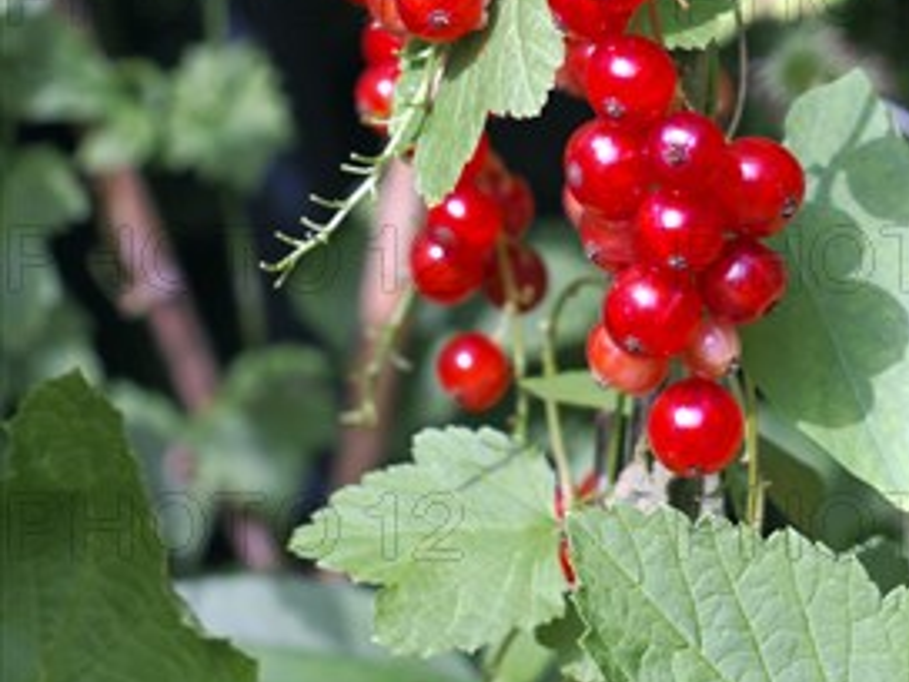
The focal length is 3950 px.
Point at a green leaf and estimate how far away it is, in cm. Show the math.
Position in the image: (853, 292)
Edge pixels: (850, 75), (860, 479)
Apparent span = √((860 - 850)² + (479 - 75)²) = 404 px
Real span ≈ 4.1 cm
Depth = focal length · real span / apparent span = 3950 · 4.1 / 404 = 40.1 cm
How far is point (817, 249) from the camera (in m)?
0.402
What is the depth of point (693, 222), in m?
0.375
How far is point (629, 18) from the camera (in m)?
0.382
